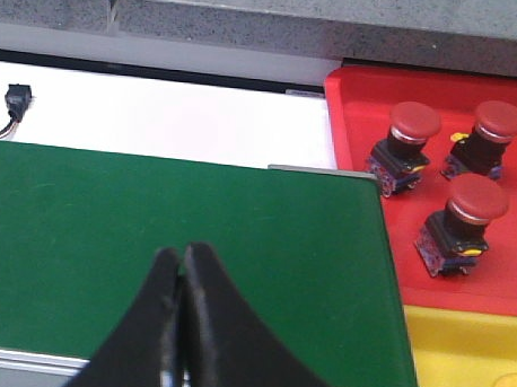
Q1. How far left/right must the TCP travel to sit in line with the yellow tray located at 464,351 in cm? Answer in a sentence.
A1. The off-center distance of the yellow tray located at 464,351 from the gripper centerline is 18.3cm right.

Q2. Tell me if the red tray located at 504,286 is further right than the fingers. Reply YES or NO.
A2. YES

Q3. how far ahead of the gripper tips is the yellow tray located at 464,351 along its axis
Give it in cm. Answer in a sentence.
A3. Measured along the approach axis, the fingertips are short of the yellow tray located at 464,351 by 19.9cm.

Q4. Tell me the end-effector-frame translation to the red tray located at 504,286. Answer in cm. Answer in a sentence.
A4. In the gripper's frame, the offset from the fingertips to the red tray located at 504,286 is 23.2cm right, 17.3cm down and 24.8cm forward.

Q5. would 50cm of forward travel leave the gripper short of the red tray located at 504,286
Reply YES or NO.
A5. NO

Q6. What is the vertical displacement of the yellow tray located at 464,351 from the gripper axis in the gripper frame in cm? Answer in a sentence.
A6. For the arm to point straight at the yellow tray located at 464,351, its up/down shift in the gripper's own frame is 18.9cm down.

